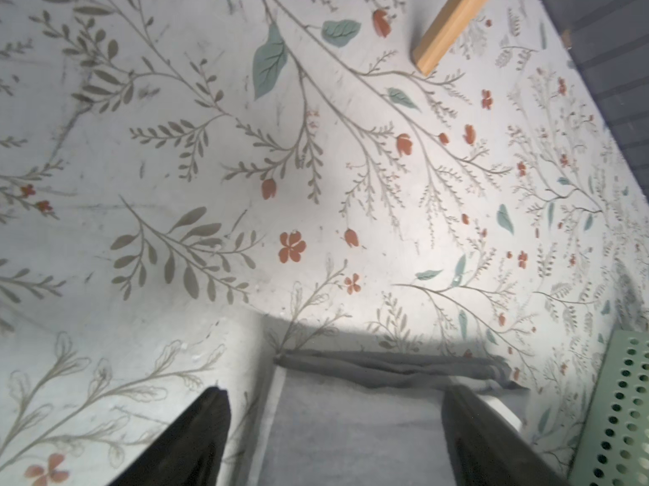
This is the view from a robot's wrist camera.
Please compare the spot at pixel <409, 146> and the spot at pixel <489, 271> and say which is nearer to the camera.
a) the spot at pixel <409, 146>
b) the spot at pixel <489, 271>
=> a
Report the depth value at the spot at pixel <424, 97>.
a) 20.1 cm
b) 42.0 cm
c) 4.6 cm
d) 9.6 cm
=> a
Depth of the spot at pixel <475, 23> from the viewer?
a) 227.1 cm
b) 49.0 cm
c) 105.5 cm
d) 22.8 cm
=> d
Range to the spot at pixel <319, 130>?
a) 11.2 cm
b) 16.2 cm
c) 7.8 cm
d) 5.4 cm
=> b
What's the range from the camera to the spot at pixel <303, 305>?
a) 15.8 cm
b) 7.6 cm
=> a
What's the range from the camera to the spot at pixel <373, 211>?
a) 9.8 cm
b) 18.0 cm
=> b
